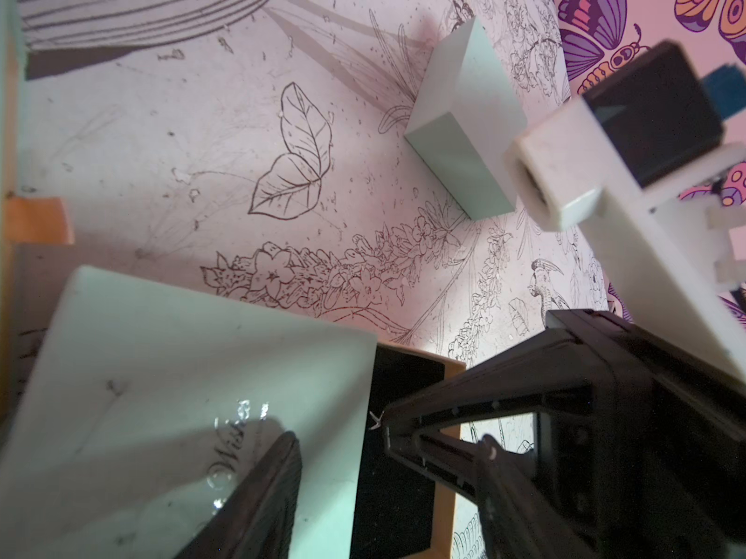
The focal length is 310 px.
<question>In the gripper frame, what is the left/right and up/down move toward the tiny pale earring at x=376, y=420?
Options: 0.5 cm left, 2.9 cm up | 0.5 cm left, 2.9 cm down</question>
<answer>0.5 cm left, 2.9 cm down</answer>
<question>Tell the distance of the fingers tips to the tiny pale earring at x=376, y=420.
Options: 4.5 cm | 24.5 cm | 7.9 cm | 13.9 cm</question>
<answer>4.5 cm</answer>
